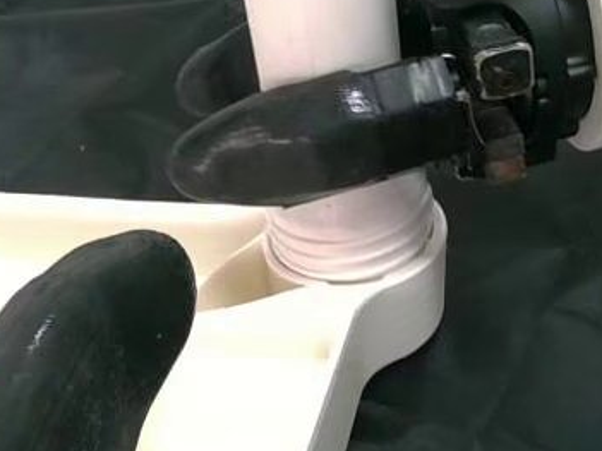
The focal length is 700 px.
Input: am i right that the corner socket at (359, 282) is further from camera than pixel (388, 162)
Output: yes
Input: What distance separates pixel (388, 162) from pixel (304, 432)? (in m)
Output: ~0.070 m
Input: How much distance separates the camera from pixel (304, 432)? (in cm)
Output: ~17.0 cm
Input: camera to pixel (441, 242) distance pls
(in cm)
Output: ~19.7 cm
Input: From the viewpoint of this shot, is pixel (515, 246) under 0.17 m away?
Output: no
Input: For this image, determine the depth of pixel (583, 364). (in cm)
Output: ~20.7 cm
